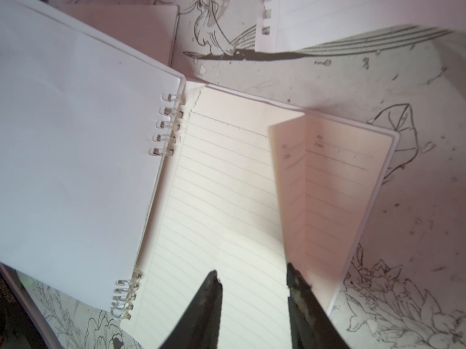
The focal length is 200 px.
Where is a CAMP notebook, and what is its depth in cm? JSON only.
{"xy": [149, 178], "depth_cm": 14.4}
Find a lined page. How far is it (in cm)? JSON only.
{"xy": [221, 231], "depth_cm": 14.2}
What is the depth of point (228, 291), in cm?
14.3
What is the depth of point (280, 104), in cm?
12.8
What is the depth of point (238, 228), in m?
0.137
